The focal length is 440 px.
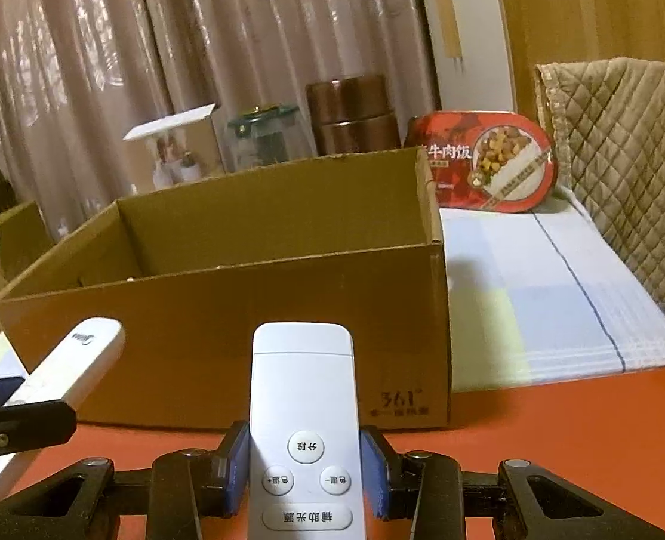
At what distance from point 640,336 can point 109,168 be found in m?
1.753

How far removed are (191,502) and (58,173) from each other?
1920mm

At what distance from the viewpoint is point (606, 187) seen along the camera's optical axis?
0.568m

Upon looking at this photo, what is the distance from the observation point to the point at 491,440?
255mm

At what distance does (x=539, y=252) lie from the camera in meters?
0.448

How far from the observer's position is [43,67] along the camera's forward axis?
1354 mm

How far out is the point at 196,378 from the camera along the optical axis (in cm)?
27.3

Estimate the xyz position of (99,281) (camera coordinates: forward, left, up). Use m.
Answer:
(0.415, 0.238, -0.006)

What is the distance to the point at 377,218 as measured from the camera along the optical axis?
42.8 cm

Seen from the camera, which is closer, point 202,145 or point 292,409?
point 292,409

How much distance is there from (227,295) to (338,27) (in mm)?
1288

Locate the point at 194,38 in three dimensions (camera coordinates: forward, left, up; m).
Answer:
(1.327, 0.447, 0.802)

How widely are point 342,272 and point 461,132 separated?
411mm

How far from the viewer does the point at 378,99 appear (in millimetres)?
531

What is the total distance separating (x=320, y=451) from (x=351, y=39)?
1.409m

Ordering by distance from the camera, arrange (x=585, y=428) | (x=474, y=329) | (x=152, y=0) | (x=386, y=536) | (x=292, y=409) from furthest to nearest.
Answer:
(x=152, y=0) → (x=474, y=329) → (x=585, y=428) → (x=386, y=536) → (x=292, y=409)

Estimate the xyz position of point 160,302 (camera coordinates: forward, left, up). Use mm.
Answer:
(245, 99, -17)

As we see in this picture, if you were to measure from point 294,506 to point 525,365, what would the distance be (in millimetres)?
248

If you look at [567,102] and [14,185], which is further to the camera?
[14,185]

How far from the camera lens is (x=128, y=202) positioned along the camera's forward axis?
0.455 metres

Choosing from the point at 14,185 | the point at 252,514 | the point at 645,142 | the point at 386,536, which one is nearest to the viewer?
the point at 252,514

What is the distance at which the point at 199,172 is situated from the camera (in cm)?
58.7

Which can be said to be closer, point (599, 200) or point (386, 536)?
point (386, 536)
